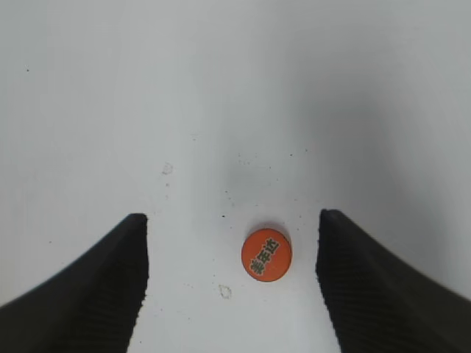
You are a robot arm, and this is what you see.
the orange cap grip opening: 0.027 metres
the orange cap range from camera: 0.198 metres
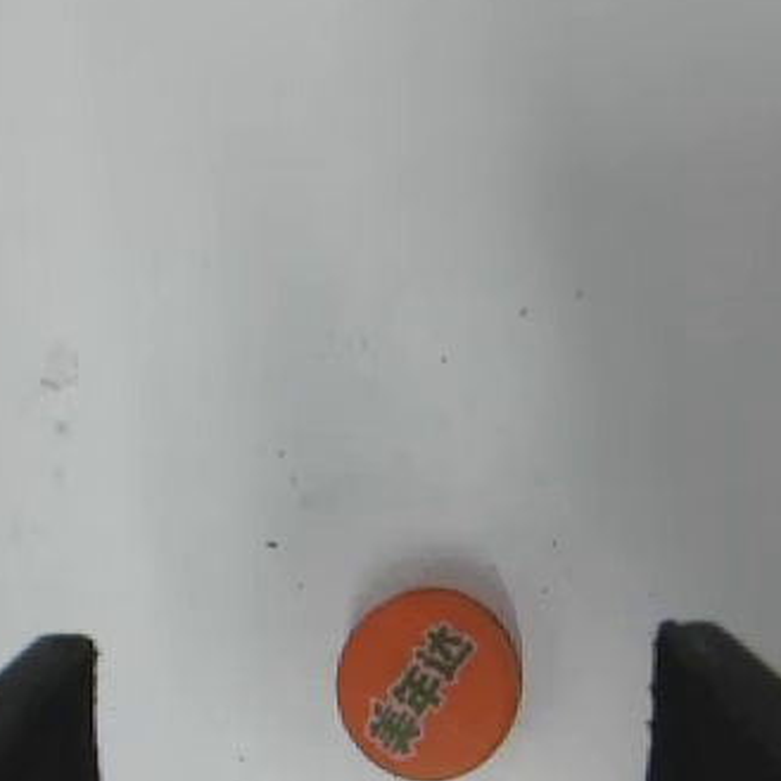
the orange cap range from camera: 0.172 metres
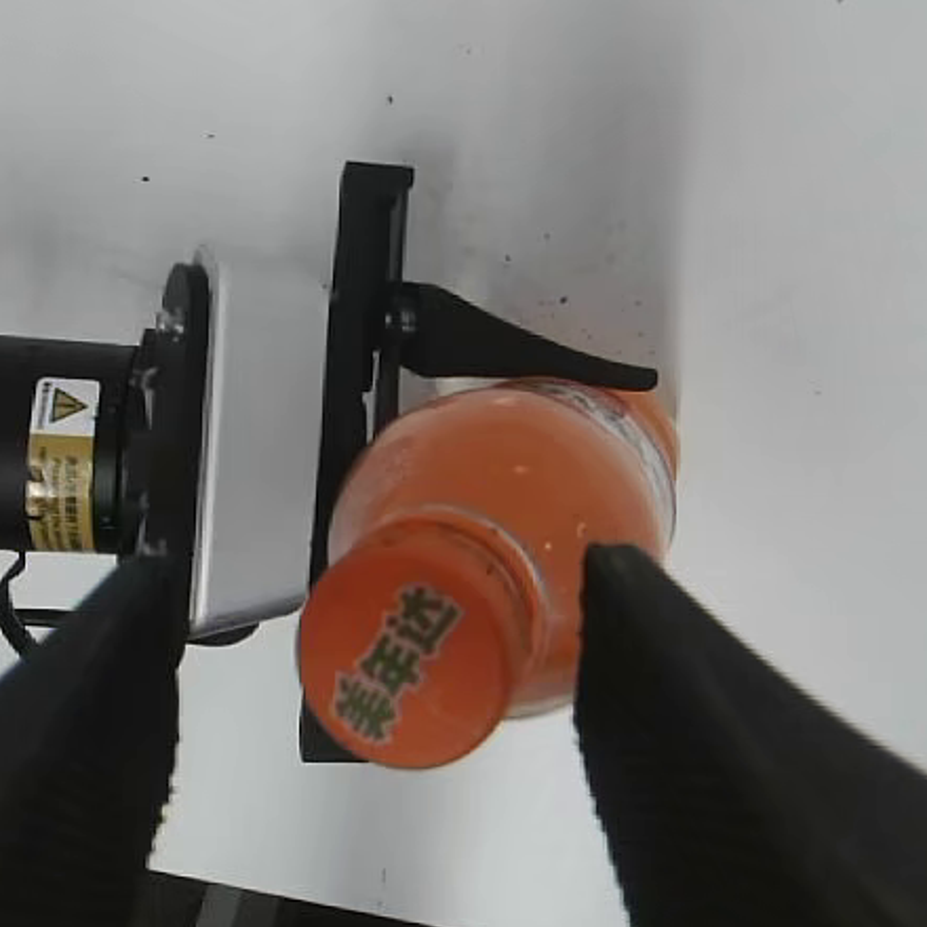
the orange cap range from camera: 0.131 metres
